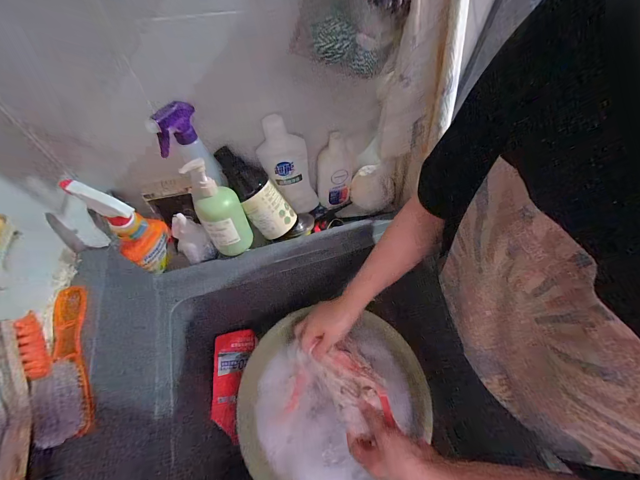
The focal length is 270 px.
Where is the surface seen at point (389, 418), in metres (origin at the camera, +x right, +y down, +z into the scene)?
(0.101, 0.260, 0.391)

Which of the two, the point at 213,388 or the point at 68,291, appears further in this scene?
the point at 213,388

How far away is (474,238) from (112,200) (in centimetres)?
45.6

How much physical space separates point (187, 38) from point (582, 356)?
23.07 inches

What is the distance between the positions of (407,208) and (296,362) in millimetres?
383

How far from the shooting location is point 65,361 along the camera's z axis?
305mm

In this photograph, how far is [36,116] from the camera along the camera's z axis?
1.296ft

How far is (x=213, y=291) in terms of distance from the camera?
534mm

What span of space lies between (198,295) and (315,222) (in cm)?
28.5

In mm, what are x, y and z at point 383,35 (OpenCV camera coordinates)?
(88, -285, 373)

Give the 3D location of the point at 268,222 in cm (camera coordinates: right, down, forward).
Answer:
(-10.5, -3.6, 54.8)

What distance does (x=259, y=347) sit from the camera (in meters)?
0.557

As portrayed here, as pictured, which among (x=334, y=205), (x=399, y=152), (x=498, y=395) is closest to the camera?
(x=498, y=395)

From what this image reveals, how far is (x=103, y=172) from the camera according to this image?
1.575 ft

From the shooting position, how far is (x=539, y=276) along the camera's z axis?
0.762 ft

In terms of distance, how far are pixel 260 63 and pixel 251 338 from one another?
0.565 meters

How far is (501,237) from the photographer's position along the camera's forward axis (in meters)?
0.249

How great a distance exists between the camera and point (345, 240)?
22.77 inches

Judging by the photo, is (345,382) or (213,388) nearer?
(345,382)

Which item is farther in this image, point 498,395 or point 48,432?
point 498,395

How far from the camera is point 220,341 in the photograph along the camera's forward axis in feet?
1.930

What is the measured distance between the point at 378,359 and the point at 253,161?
0.474 m

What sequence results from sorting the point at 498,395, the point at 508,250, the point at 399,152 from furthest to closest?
the point at 399,152
the point at 498,395
the point at 508,250
